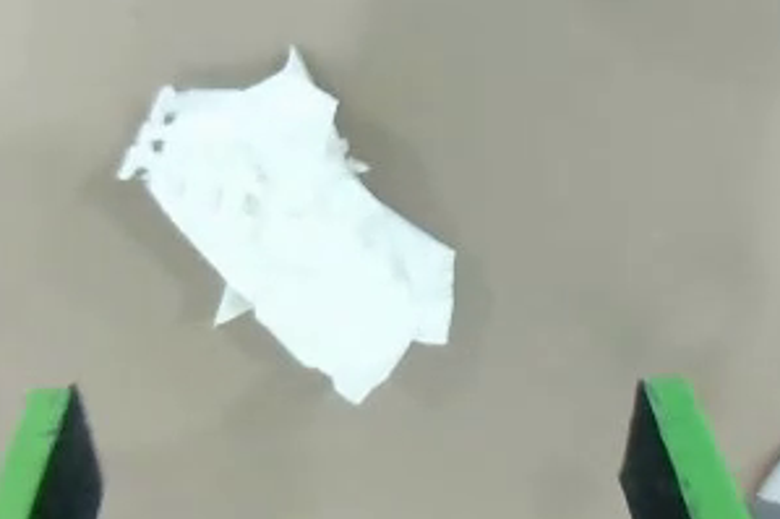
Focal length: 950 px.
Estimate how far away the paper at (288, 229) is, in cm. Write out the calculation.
Real size ≈ 8.5 cm
Edge pixels: (183, 93), (396, 367)
Size in pixels = √((396 - 183)² + (367 - 93)²) = 347 px
Depth = focal length × real size / size in pixels = 950 × 8.5 / 347 = 23.3 cm
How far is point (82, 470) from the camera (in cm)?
12.6
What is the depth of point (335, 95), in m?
0.231
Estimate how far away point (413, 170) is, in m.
0.238
